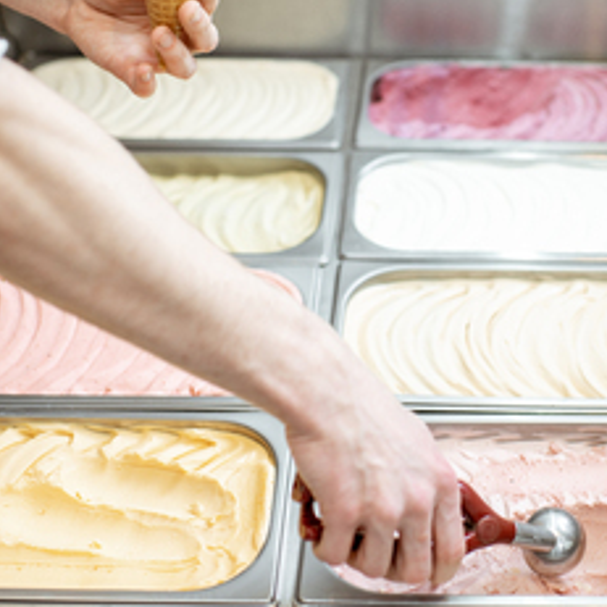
Lengthwise, the metal ice cream scoop @ <490, 529> comes in at around 7.4 inches.
